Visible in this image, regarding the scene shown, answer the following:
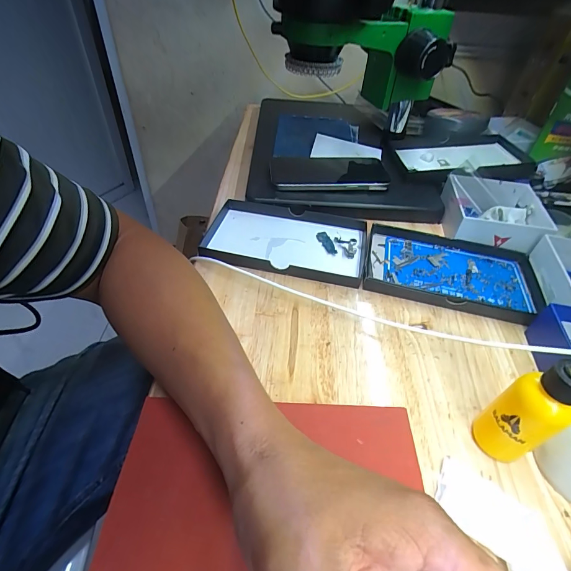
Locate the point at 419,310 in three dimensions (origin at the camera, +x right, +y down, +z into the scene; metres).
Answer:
(0.131, 0.025, 0.341)

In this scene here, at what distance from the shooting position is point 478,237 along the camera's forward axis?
0.397 metres

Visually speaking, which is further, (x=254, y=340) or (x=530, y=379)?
(x=254, y=340)

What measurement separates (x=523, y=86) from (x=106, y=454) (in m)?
0.841

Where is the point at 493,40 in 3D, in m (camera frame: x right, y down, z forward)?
(0.351, -0.414, 0.589)

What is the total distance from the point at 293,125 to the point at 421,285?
0.396 metres

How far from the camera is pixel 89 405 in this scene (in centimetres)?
40.4

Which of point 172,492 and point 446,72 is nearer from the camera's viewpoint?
point 172,492

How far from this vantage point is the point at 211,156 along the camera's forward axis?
94.5cm

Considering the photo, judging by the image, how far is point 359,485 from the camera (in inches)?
5.46

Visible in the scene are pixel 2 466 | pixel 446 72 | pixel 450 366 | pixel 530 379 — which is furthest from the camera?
pixel 446 72

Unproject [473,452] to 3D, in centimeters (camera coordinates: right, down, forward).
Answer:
(13.4, 12.0, 24.9)

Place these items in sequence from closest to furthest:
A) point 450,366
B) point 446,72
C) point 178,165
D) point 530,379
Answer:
point 530,379
point 450,366
point 446,72
point 178,165

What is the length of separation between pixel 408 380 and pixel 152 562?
0.694 ft

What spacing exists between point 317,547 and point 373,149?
51.0 centimetres

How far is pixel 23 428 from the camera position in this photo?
0.384 m

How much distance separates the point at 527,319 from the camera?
1.077ft

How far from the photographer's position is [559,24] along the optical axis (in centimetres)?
50.3

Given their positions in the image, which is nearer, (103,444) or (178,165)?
(103,444)

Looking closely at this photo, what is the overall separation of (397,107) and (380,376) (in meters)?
0.418

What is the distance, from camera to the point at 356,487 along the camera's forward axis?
138 mm

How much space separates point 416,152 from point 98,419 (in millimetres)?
560

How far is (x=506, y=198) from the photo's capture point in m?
0.452
